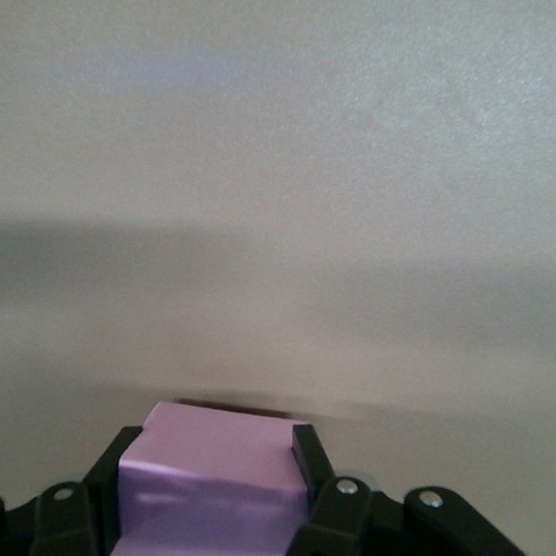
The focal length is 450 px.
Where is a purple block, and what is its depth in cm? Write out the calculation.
Pixel: (213, 485)
Edges: (119, 479), (302, 479)
Span in the image = 302 − 119 = 183 px
Physical span ≈ 5.1 cm
Depth = focal length × physical span / span in the image = 450 × 5.1 / 183 = 12.5 cm
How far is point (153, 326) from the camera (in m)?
0.181
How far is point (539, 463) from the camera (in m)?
0.188
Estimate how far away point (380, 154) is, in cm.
16.3
